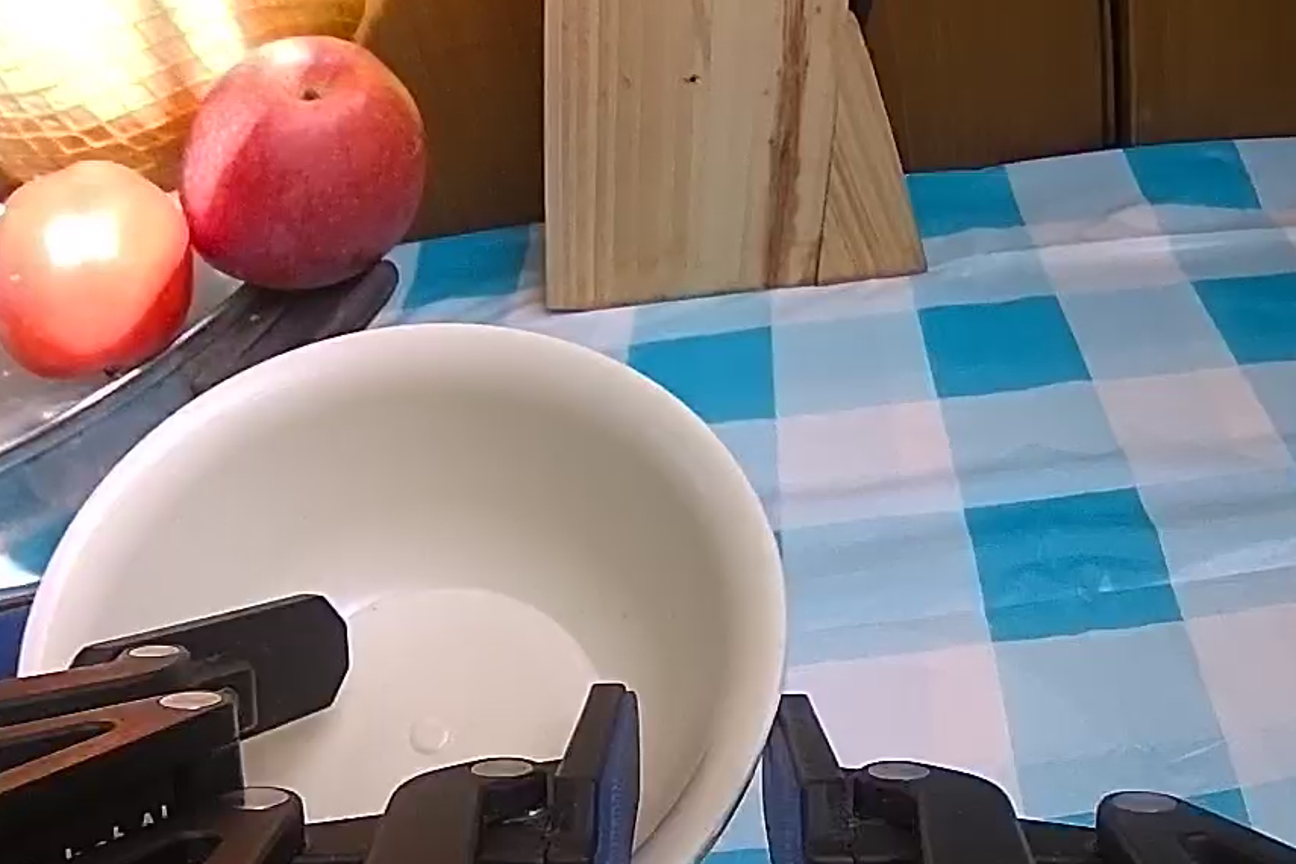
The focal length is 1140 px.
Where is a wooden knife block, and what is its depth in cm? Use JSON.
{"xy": [717, 128], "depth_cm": 40.8}
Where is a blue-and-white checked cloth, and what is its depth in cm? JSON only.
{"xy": [1172, 490], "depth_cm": 32.5}
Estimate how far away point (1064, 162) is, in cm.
48.0
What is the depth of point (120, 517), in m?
0.153
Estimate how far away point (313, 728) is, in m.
0.163
